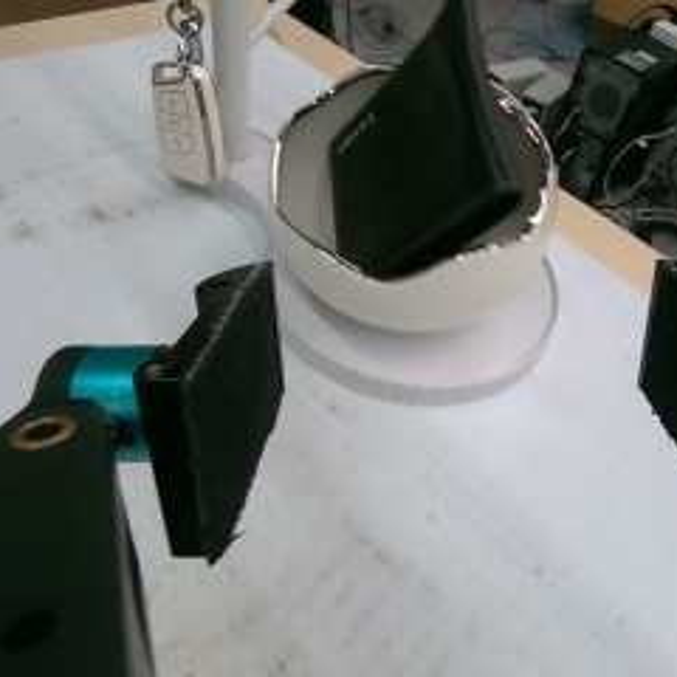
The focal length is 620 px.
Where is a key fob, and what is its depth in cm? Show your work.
Location: (187, 131)
Endpoints: (156, 127), (217, 120)
Apparent size = sqrt((217 - 156)**2 + (127 - 120)**2) = 61 px
Real size ~ 3.5 cm
Distance = focal length * real size / apparent size = 620 * 3.5 / 61 = 35.6 cm
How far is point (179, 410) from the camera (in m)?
0.074
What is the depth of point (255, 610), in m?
0.226
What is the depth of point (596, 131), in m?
1.466
